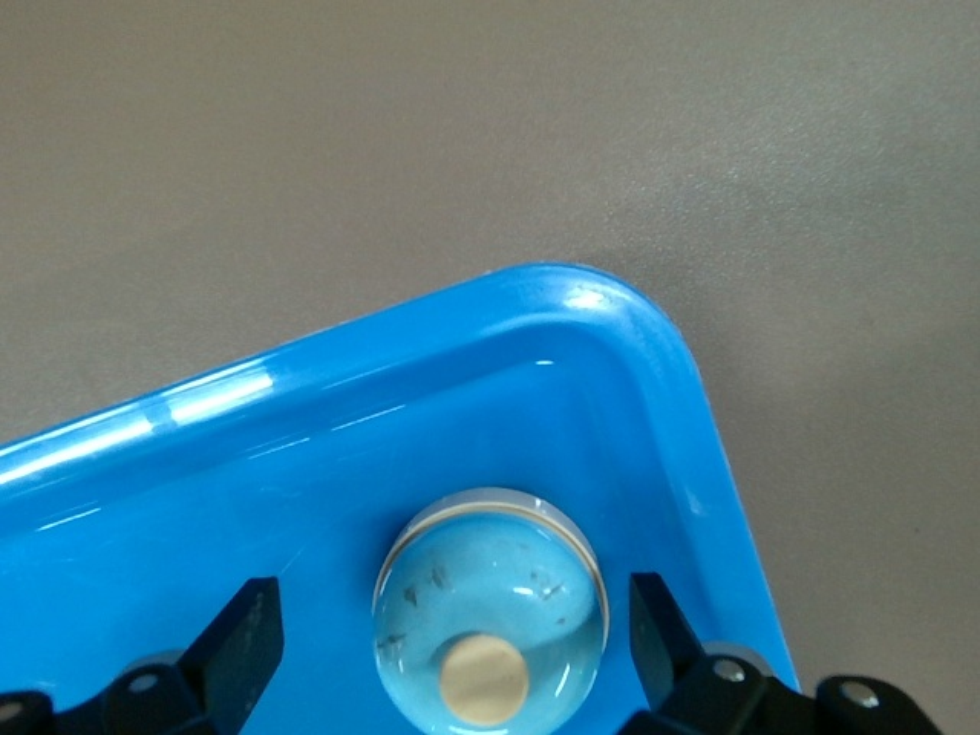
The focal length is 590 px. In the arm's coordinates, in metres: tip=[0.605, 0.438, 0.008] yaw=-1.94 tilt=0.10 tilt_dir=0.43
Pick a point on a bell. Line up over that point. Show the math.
Bell: at (490, 605)
Going straight down, the gripper lands at: (454, 585)
Error right in the image ~ 0.012 m
Error up in the image ~ 0.007 m (measured in the arm's xy plane; from this camera angle, the point appears below the landing spot)
Image right, in the arm's axes = (cos(yaw), sin(yaw)) = (cos(-1.94), sin(-1.94)) = (-0.361, -0.933)
Image up, in the arm's axes = (-sin(yaw), cos(yaw)) = (0.933, -0.361)
Move = error right * image right + error up * image up = 0.012 * (-0.361, -0.933) + 0.007 * (0.933, -0.361) = (0.002, -0.014) m
Target = tip + move = (0.605, 0.438) + (0.002, -0.014) = (0.607, 0.424) m
Length of the move = sqrt(0.002**2 + (-0.014)**2) = 0.014 m
Lined up before moving (within 0.02 m)? 0.014 < 0.02, so yes
